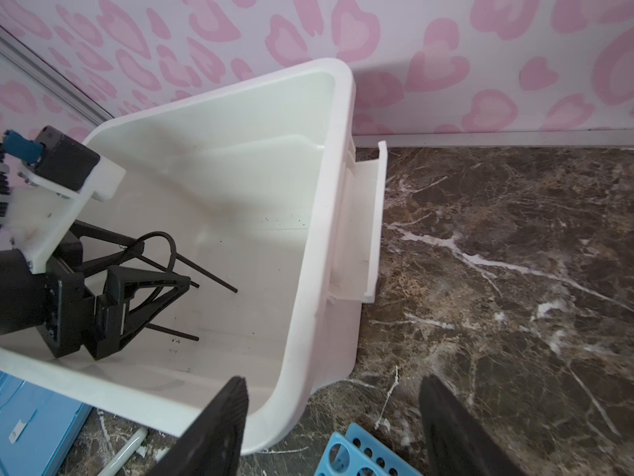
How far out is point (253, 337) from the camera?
331 mm

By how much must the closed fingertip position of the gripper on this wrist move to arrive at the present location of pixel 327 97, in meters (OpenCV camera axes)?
(0.005, -0.157, 0.121)

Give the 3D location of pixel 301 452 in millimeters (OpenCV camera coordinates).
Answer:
(-14, 195, 259)

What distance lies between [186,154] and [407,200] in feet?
0.86

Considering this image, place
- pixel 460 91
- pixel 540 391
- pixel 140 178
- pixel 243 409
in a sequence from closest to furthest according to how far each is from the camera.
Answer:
pixel 243 409 → pixel 540 391 → pixel 460 91 → pixel 140 178

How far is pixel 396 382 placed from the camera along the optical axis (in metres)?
0.25

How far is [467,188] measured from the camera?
29.5cm

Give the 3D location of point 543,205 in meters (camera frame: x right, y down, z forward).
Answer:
(0.230, -0.031, 0.257)

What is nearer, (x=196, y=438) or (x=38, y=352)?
(x=196, y=438)

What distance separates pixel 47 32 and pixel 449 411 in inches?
28.47

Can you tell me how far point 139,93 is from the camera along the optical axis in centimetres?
52.8

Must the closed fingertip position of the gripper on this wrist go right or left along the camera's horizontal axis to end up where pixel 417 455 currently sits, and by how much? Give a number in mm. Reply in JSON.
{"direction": "right", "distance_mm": 82}

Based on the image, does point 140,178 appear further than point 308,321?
Yes

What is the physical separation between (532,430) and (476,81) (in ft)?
1.03

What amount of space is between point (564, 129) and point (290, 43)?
338 mm

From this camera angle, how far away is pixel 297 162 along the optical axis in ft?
0.93

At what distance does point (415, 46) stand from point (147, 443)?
0.53m

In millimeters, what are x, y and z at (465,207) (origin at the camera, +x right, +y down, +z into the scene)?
(166, -32, 288)

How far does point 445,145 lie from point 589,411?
279mm

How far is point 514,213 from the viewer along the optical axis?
26.5 cm

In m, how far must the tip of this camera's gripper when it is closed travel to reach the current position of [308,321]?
0.05

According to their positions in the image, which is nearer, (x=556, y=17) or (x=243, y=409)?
(x=243, y=409)

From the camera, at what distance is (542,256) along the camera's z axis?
0.24 m

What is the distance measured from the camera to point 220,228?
0.41 metres

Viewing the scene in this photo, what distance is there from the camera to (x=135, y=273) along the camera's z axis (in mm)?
223

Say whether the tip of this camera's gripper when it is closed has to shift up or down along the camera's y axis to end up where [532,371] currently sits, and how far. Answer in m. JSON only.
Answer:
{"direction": "down", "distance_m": 0.054}

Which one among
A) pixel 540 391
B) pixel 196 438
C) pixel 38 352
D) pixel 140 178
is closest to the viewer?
pixel 196 438
